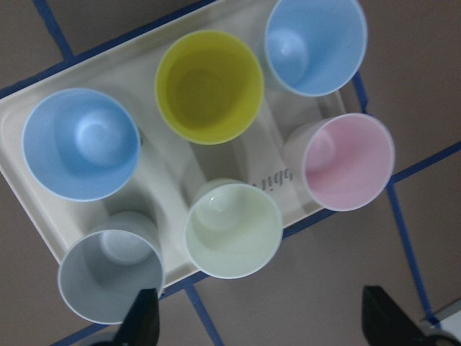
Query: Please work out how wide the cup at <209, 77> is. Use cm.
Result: 7.3
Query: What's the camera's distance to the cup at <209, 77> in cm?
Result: 28.9
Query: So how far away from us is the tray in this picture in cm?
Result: 31.6
